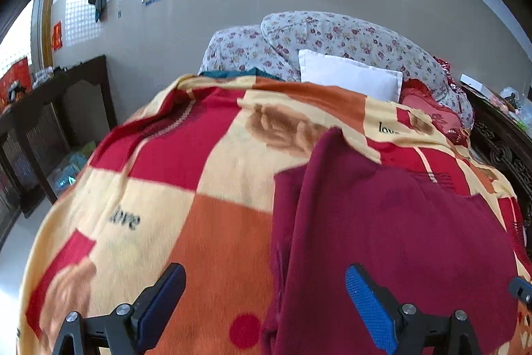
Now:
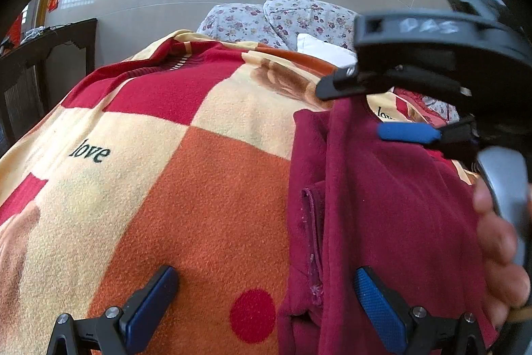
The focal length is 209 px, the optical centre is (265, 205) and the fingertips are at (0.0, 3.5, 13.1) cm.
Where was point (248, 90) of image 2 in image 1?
[239, 151]
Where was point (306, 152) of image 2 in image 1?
[282, 212]
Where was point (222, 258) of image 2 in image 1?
[223, 292]
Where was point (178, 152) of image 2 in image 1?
[189, 217]
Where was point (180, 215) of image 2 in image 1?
[194, 265]
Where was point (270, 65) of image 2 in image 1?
[262, 110]
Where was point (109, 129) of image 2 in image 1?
[136, 198]
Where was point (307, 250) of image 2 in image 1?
[277, 289]
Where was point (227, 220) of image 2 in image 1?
[227, 266]
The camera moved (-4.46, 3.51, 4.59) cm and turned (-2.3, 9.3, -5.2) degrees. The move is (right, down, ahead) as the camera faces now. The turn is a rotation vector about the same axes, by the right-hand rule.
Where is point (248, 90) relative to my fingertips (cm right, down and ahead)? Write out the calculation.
In image 1: (239, 151)
Lens distortion: too large to triangulate
Depth: about 18.9 cm
Right of the camera: about -1.8 cm
Down from the camera: about -11.8 cm
Offset = (right, down, depth) - fingertips = (-1.8, -11.8, 18.9) - (0.0, 3.5, 13.1) = (-1.8, -15.3, 5.8) cm
Between the fingers? no
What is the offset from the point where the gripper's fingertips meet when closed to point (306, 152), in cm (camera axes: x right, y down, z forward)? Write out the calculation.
In image 1: (282, 212)
Lens distortion: small
Without the rotation = (282, 212) rotated by (2.3, -9.3, 5.2) degrees = (248, 204)
Parallax in x = 248 - 306 = -58 px
Pixels from centre = 248 - 265 = -17 px
Depth = (focal length * move right - pixels from centre * move ahead) / parallax = (209 * (-4.46) - (-17) * 4.59) / (-58) = (-932.14 - (-78.03)) / (-58) = -854.11 / (-58) = 14.7 cm
Right of the camera: about 3.0 cm
Down from the camera: about -3.9 cm
Offset = (right, down, depth) - fingertips = (3.0, -3.9, 14.7) - (0.0, 3.5, 13.1) = (3.0, -7.4, 1.6) cm
Between the fingers? no
